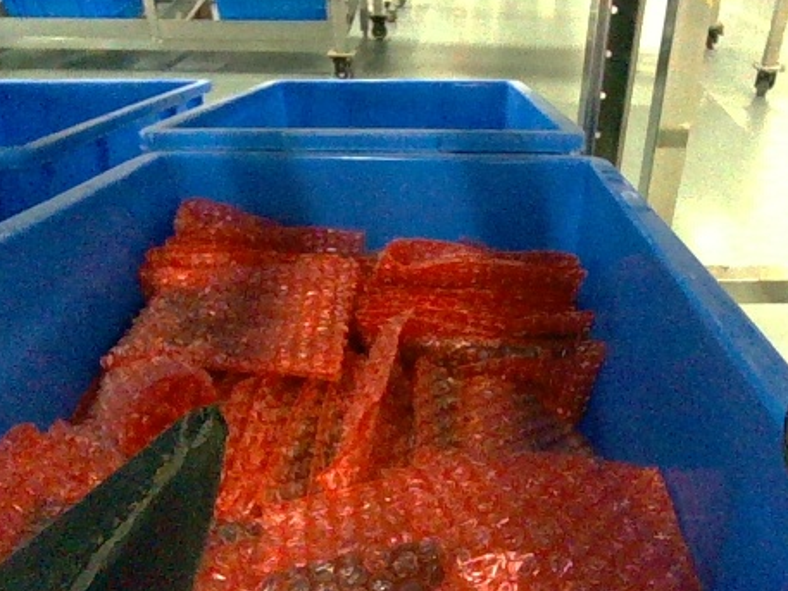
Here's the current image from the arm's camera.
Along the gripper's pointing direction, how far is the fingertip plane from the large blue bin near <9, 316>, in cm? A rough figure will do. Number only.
21
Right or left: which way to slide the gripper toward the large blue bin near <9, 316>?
left
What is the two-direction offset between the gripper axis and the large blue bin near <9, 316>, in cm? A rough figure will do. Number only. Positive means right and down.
-22, 12
